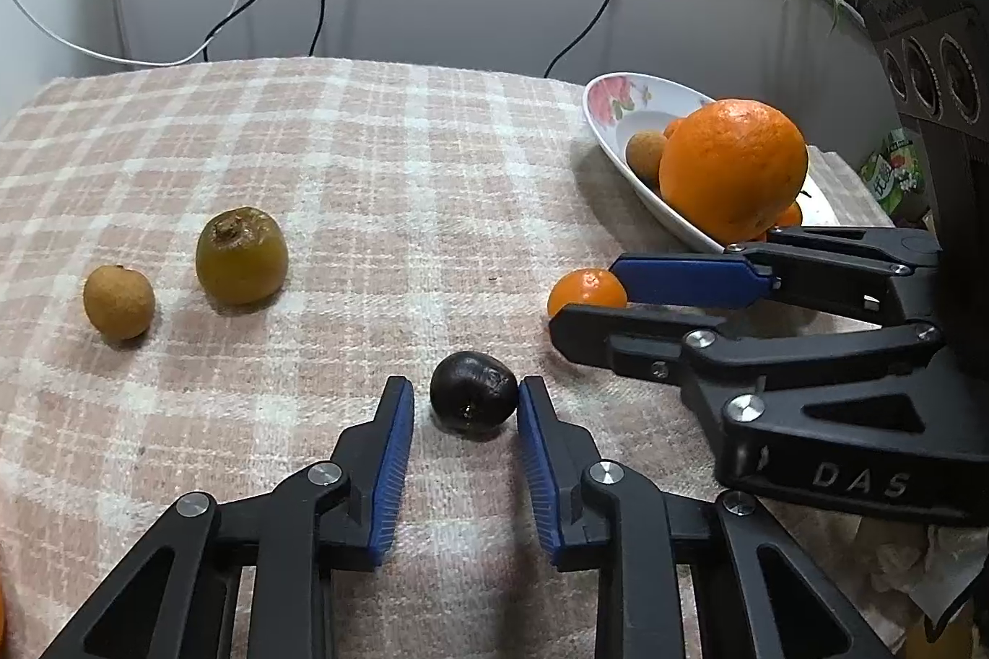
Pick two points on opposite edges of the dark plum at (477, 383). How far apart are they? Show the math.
True size ≈ 2.4 cm
Edge pixels: (457, 433), (489, 356)
Size in the image = sqrt((489 - 457)^2 + (433 - 356)^2) = 83 px
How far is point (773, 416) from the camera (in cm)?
6.2
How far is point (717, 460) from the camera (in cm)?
6.9
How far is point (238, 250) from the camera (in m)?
0.125
